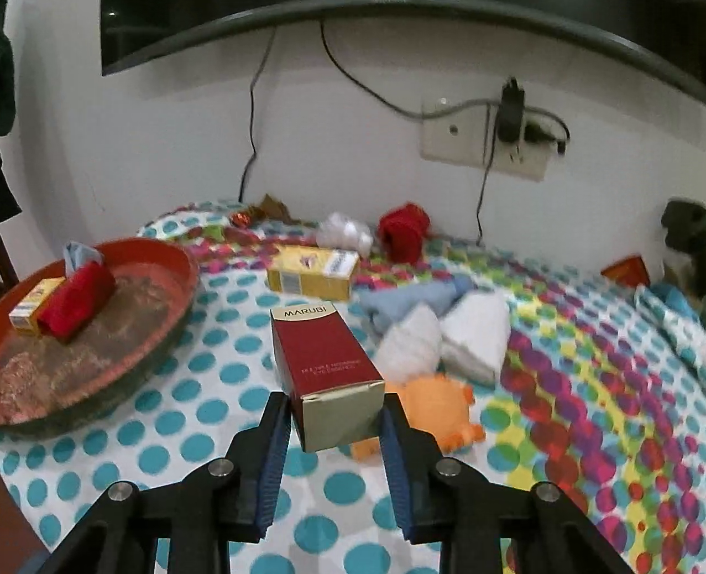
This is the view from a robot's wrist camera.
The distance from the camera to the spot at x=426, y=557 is 13.7 cm.
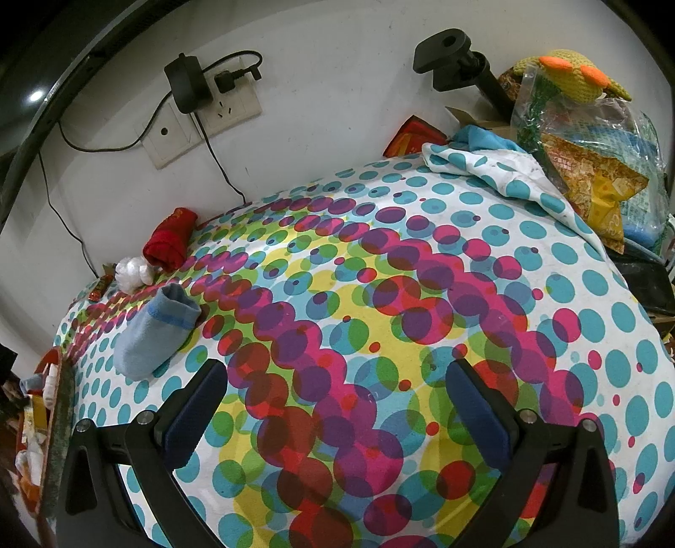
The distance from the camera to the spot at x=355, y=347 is 14.8 cm.
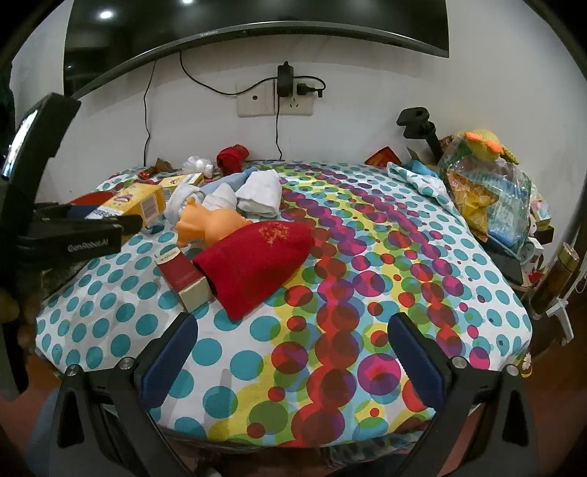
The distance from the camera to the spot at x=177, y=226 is 20.5 cm.
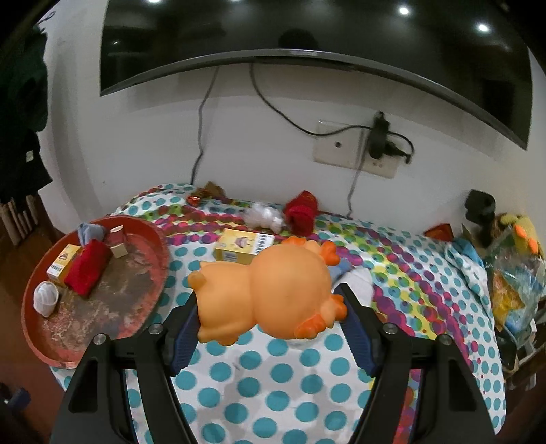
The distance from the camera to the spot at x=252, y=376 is 18.9 cm.
